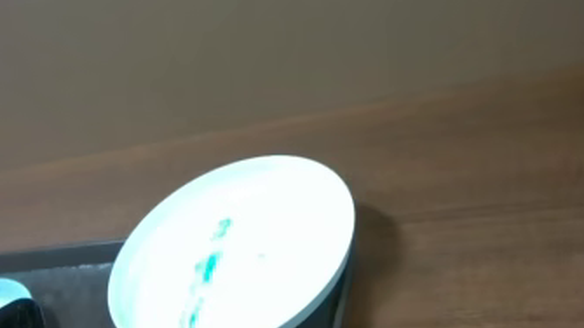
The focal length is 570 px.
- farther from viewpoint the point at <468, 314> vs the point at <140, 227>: point at <140, 227>
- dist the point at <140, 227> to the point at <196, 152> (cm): 19.3
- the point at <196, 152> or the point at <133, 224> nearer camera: point at <133, 224>
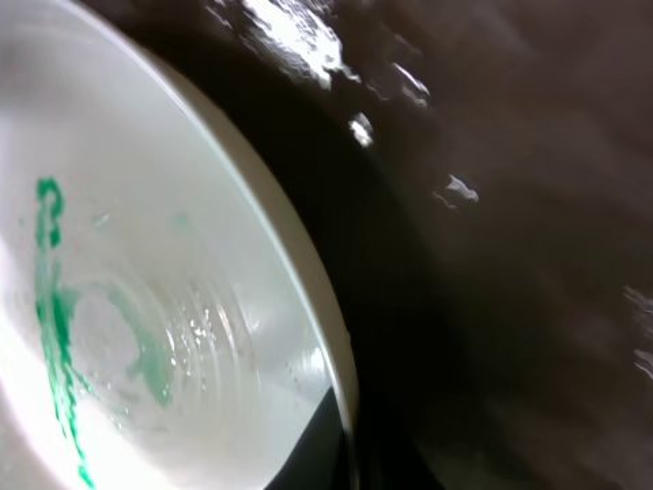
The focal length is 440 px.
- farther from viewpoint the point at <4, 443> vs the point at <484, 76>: point at <4, 443>
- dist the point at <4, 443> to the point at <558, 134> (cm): 20.9
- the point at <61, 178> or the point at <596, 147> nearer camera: point at <596, 147>
